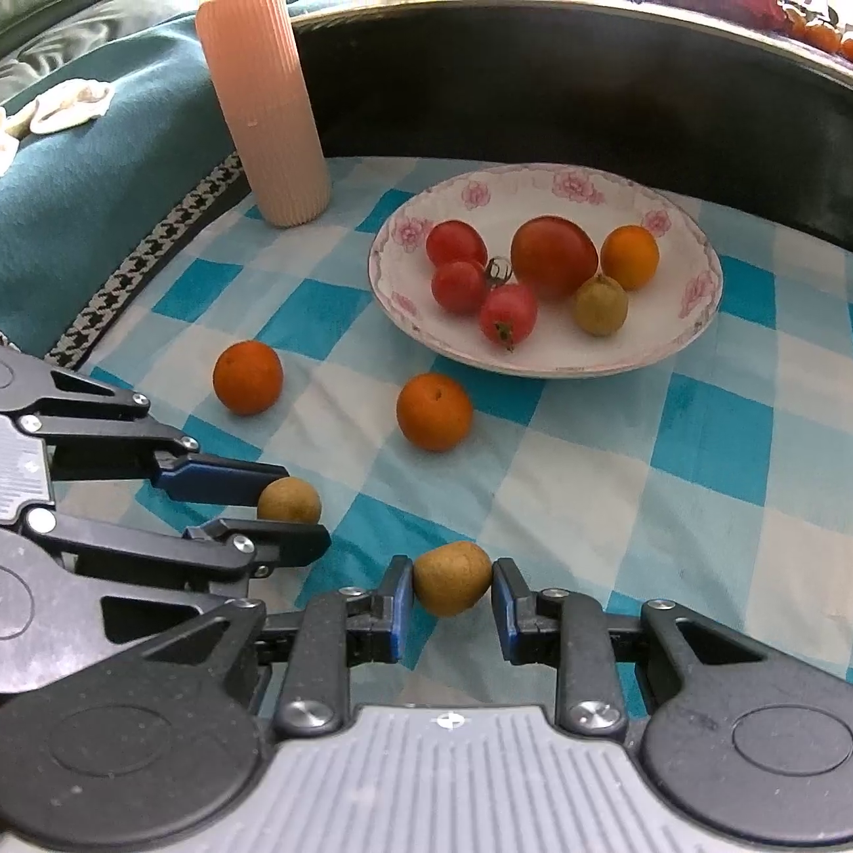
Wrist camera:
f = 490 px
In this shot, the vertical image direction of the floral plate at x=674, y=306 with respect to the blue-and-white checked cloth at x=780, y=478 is up.
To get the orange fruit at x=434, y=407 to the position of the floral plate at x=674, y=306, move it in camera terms 11.7cm to the right, 5.4cm up and 2.4cm forward.
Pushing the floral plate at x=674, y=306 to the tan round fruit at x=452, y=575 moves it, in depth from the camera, closer
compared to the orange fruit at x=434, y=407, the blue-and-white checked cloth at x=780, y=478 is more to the right in this shot.
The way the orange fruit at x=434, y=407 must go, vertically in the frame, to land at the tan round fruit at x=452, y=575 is down.
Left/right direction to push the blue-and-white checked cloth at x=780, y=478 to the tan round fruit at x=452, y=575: left.
